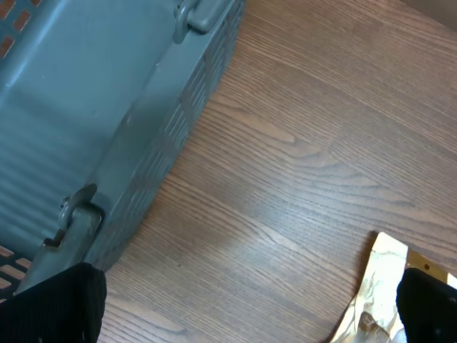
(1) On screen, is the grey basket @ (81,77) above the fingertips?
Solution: yes
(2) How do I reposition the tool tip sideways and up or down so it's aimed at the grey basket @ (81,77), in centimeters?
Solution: left by 22 centimetres, then up by 1 centimetre
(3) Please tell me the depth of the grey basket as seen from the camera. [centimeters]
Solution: 40 centimetres
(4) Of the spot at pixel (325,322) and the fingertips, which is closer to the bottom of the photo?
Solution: the spot at pixel (325,322)
